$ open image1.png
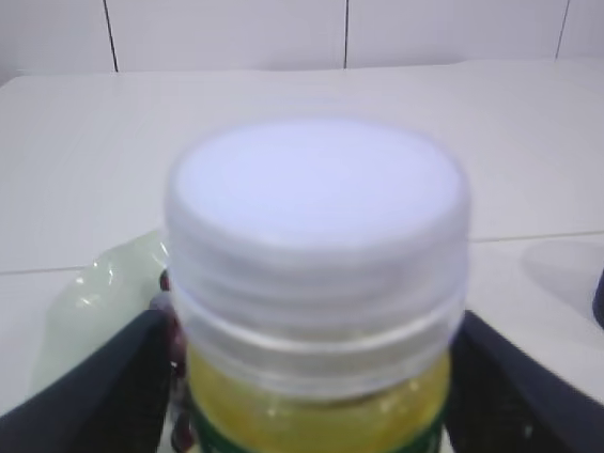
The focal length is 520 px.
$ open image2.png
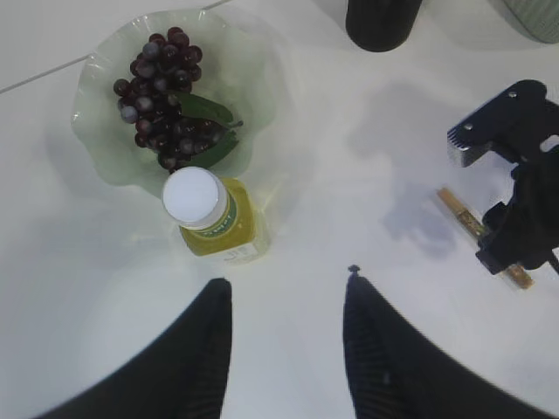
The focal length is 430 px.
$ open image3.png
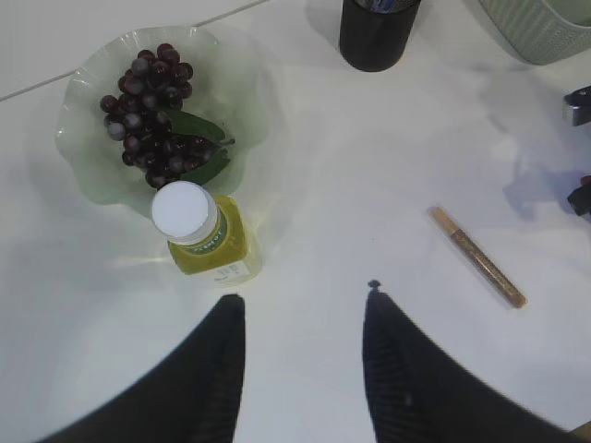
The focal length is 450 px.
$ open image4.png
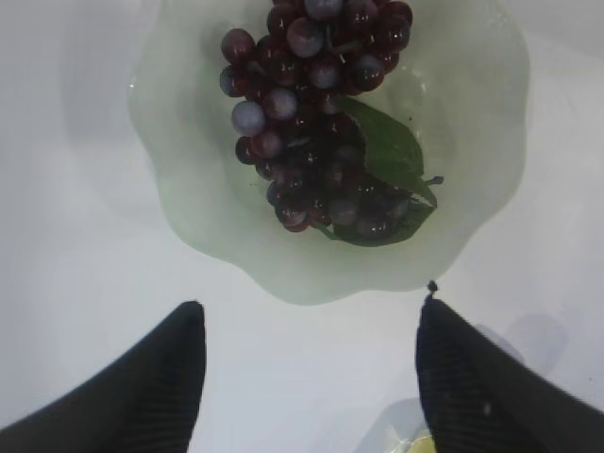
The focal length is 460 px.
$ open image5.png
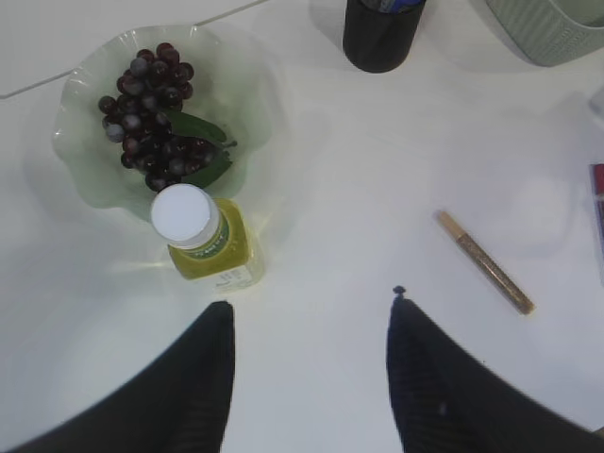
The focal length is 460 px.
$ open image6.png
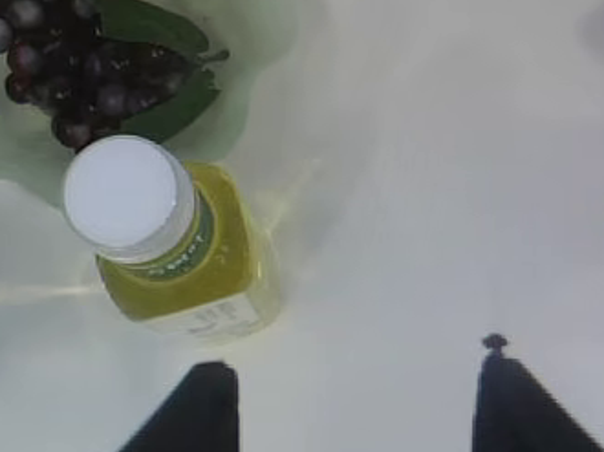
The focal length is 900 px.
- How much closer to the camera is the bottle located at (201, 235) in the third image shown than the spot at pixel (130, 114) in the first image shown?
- 407 mm
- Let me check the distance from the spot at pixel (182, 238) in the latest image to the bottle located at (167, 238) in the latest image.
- approx. 10 mm
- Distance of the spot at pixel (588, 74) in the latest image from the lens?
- approx. 505 mm
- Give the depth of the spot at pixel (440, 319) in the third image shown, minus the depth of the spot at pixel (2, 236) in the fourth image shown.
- 165 mm
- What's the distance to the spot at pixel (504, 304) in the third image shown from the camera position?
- approx. 471 mm
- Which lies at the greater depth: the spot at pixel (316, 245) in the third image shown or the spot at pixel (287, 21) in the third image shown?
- the spot at pixel (287, 21) in the third image shown
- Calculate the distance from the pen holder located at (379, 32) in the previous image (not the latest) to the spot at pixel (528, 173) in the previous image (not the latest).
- approx. 222 mm
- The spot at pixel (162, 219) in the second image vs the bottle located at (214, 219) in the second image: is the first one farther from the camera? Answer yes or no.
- yes
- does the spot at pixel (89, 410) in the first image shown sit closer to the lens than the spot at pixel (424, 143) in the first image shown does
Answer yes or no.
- yes
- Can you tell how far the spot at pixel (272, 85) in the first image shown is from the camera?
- approx. 824 mm
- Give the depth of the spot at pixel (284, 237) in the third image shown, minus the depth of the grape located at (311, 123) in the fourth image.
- 241 mm
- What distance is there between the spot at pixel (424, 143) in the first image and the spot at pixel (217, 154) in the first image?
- approx. 526 mm
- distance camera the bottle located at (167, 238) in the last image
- approx. 302 mm
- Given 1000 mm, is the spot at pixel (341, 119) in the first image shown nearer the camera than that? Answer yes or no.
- yes
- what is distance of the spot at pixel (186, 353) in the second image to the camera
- approx. 81 mm
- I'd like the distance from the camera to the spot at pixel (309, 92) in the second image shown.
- approx. 515 mm
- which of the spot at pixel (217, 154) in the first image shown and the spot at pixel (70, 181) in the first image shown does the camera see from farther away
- the spot at pixel (70, 181) in the first image shown
